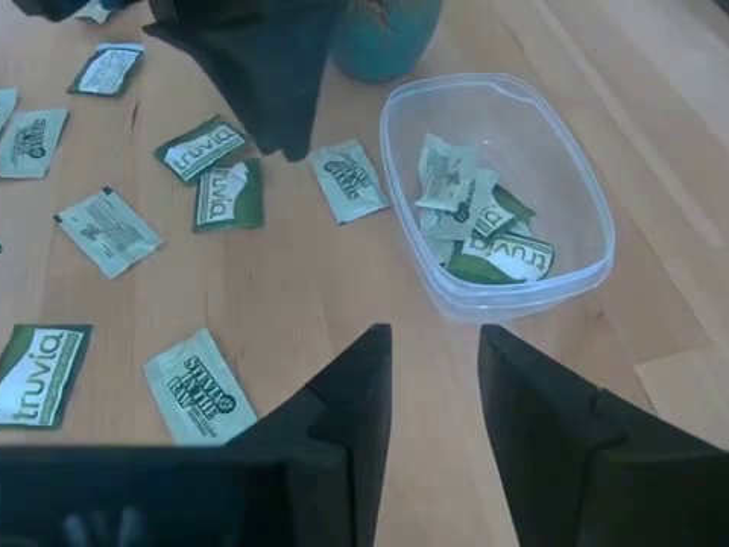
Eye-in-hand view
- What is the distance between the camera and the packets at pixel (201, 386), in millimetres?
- 233 mm
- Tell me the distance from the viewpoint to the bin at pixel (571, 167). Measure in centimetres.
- 25.9 cm
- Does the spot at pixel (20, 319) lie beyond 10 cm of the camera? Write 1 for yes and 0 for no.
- 1
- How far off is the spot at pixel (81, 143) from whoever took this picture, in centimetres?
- 32.5 cm
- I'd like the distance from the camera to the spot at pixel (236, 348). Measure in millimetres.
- 244 mm
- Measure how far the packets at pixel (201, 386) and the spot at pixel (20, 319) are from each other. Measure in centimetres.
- 10.4 cm
